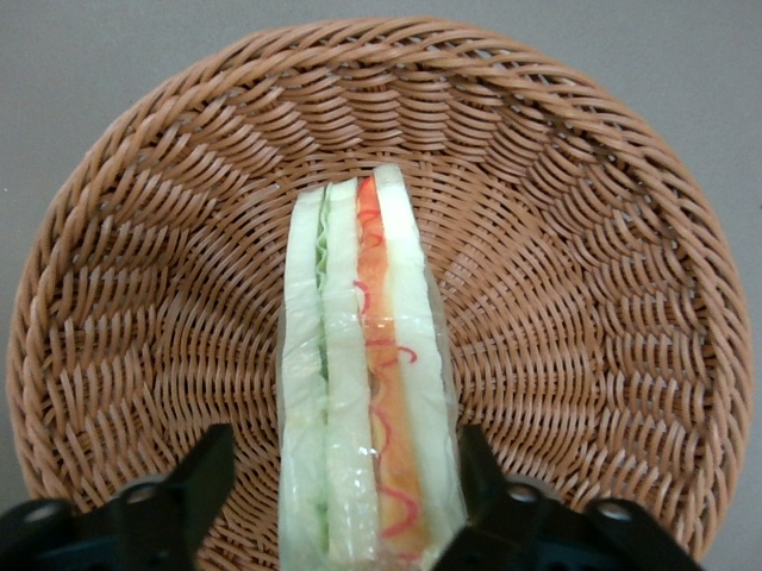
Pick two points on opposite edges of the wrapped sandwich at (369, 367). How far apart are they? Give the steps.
Actual span ≈ 5.2 cm
Endpoints: (279, 368), (449, 367)
Apparent span = √((449 − 279)² + (368 − 367)²) = 170 px
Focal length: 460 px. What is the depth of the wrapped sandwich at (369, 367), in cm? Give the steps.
Depth = focal length × actual span / apparent span = 460 × 5.2 / 170 = 14.1 cm
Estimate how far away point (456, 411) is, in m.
0.141
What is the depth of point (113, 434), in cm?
21.1
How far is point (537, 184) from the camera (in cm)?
20.1
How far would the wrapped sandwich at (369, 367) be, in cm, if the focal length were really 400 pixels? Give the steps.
Depth = focal length × actual span / apparent span = 400 × 5.2 / 170 = 12.2 cm
